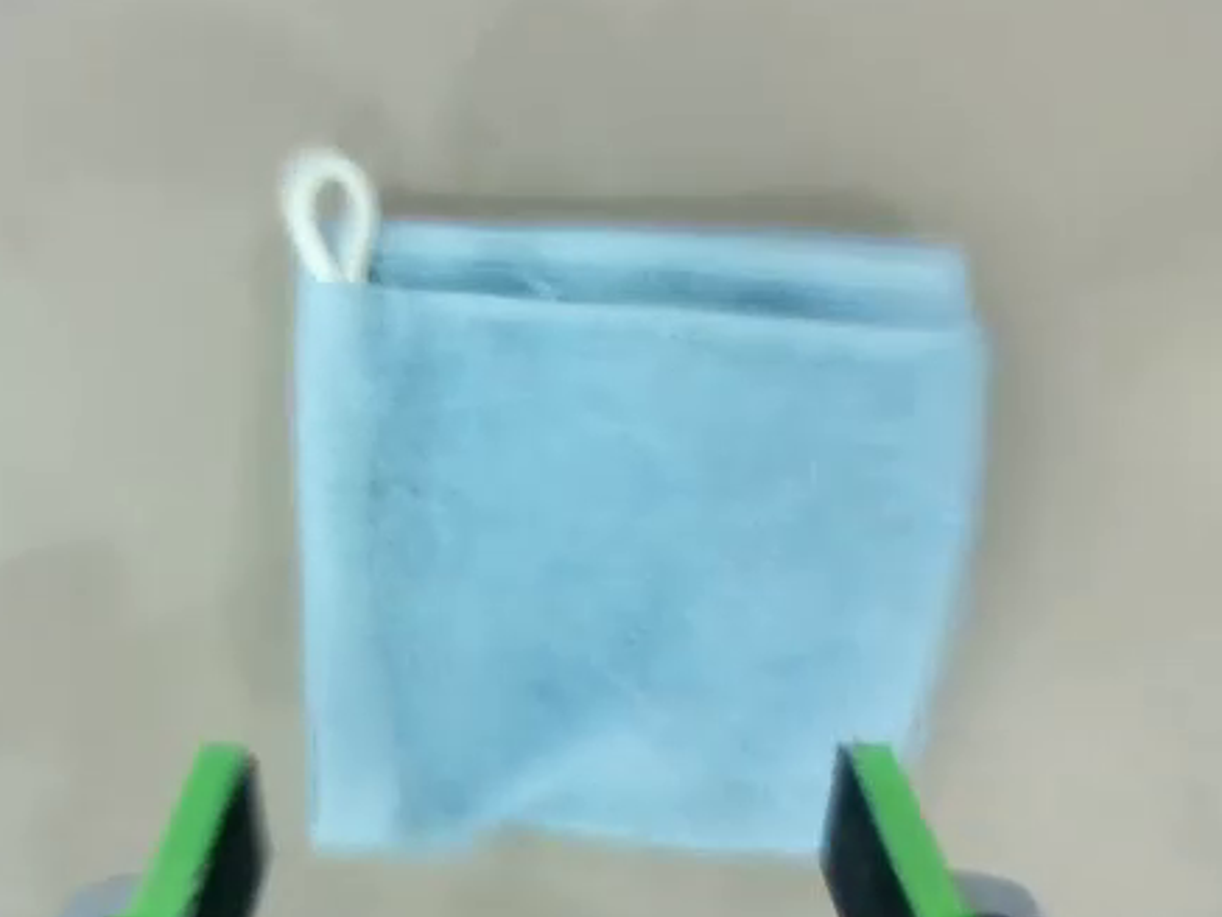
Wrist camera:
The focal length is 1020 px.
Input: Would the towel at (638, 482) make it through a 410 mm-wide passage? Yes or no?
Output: yes
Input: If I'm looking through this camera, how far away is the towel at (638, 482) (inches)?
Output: 10.8 in
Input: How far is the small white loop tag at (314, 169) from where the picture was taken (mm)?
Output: 252 mm
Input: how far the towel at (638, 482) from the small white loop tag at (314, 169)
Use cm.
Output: 12.0 cm
